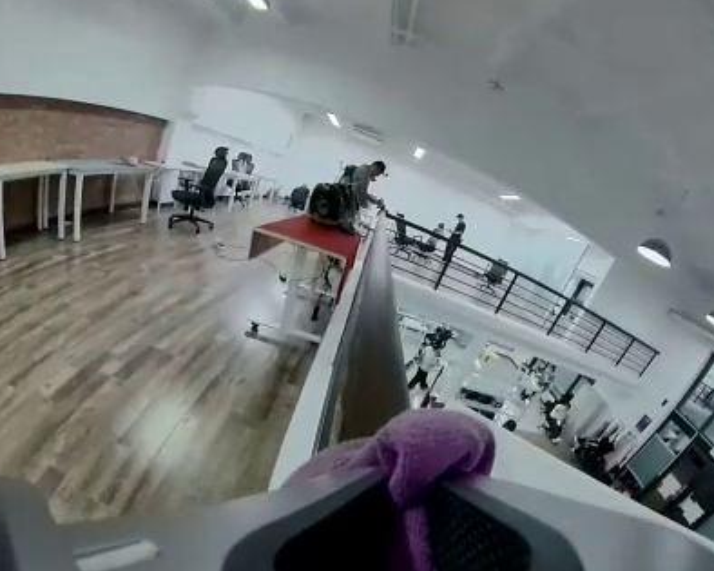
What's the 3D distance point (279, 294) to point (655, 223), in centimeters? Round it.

612 cm

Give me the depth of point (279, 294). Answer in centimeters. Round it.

275 cm

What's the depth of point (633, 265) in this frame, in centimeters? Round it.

373 cm

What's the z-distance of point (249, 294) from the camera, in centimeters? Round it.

256 cm

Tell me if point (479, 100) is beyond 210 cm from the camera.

yes

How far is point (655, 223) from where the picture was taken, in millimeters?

3131 mm

